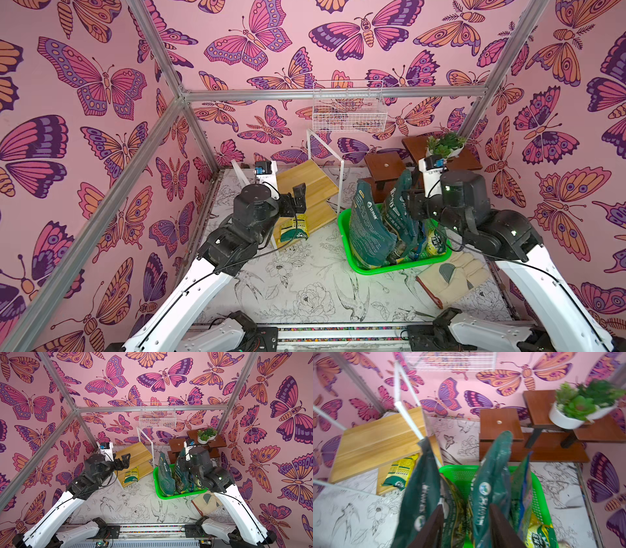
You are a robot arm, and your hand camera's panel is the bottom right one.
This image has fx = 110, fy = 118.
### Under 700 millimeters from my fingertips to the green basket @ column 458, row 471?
Yes

